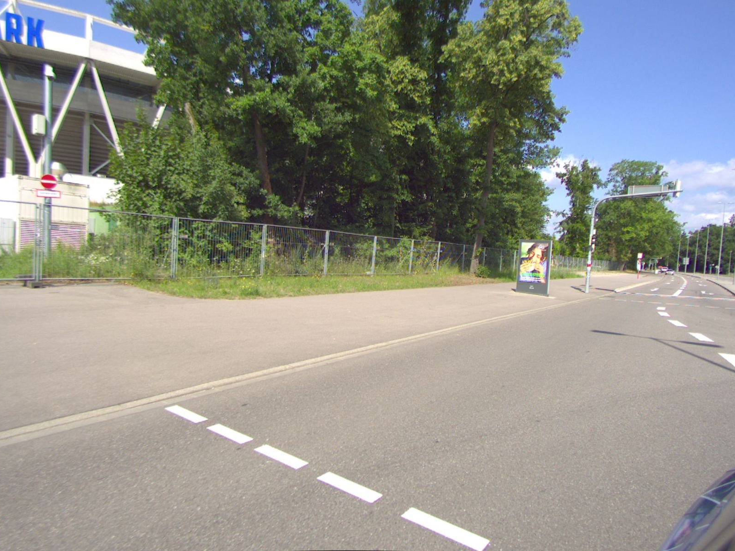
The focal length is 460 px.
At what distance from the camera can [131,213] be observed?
14895mm

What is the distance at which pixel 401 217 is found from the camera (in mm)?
28656

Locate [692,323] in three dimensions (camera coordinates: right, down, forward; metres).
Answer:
(8.83, 1.26, 12.80)

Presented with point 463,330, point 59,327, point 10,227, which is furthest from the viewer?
point 10,227

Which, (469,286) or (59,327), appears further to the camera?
(469,286)

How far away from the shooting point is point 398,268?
79.0 feet

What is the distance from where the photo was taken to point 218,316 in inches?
356

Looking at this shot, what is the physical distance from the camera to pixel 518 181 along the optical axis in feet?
143

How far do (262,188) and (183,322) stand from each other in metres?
10.8

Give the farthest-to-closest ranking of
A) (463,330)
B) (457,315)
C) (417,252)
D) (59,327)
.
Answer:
(417,252), (457,315), (463,330), (59,327)

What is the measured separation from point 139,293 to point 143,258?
2024 mm

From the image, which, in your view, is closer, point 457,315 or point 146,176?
point 457,315

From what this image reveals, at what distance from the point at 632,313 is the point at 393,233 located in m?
15.0

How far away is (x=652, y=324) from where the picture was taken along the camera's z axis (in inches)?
481

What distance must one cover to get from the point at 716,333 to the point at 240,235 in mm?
17394

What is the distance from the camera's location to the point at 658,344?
29.4 feet

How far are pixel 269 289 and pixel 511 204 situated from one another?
27381mm

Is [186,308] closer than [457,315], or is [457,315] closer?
[186,308]

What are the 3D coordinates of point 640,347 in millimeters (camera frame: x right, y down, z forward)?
(5020, 1279, 8646)

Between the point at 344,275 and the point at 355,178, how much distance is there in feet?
35.1

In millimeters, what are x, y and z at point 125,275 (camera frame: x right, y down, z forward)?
(-7007, -1, 12927)

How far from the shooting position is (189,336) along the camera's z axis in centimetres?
724

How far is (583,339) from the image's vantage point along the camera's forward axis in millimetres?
9291
